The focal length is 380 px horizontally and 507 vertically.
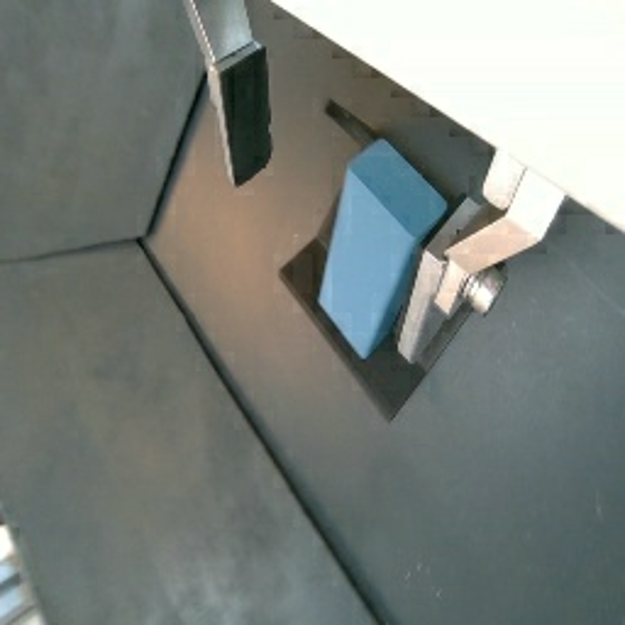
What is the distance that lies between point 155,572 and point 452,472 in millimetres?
252

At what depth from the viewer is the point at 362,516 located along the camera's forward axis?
0.321 m

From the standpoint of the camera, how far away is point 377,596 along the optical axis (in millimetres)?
320

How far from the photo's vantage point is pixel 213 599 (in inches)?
12.37

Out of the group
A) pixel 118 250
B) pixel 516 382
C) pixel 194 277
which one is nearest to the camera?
pixel 516 382

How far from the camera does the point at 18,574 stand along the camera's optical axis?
0.357m

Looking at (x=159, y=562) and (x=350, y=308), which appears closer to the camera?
(x=350, y=308)

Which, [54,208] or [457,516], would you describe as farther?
[54,208]

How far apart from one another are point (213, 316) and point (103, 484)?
0.153 m

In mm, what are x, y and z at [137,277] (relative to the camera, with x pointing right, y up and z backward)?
(-185, 29, -419)

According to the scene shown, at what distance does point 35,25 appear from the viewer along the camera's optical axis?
1.091 feet

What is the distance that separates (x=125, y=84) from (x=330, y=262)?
25.4 centimetres

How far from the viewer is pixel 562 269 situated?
23.4 cm

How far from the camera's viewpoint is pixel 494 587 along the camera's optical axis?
0.270m

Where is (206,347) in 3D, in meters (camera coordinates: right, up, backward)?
(-0.104, -0.028, -0.399)

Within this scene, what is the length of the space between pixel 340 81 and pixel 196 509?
0.977 feet

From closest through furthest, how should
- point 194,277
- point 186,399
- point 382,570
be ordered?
point 382,570, point 186,399, point 194,277

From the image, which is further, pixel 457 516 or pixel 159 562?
pixel 159 562

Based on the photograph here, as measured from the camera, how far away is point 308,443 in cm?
34.3

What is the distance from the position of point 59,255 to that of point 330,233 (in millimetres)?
324

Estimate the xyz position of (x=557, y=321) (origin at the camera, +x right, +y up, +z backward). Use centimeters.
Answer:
(15.9, -0.4, -23.8)

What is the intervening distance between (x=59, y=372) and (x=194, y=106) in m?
0.241

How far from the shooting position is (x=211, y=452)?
1.162ft
